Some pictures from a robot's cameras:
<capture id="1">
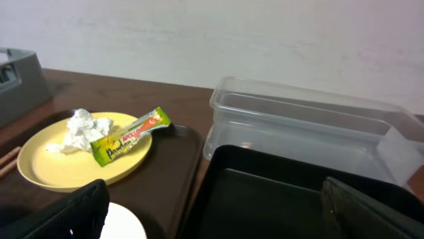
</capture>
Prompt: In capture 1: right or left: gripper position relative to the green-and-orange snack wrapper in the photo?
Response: Right

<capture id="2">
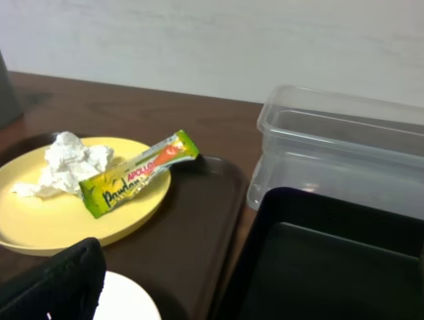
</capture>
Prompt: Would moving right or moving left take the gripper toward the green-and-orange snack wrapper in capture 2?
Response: Left

